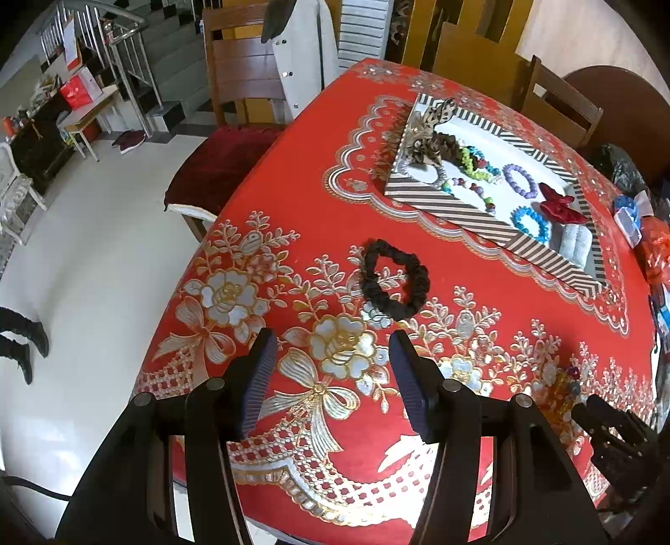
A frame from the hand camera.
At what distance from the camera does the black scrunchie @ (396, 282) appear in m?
0.217

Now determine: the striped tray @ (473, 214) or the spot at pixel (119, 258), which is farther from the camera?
spot at pixel (119, 258)

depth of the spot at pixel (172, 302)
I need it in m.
0.200

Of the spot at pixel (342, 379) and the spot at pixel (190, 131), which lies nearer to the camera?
spot at pixel (342, 379)

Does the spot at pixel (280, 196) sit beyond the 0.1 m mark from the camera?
yes

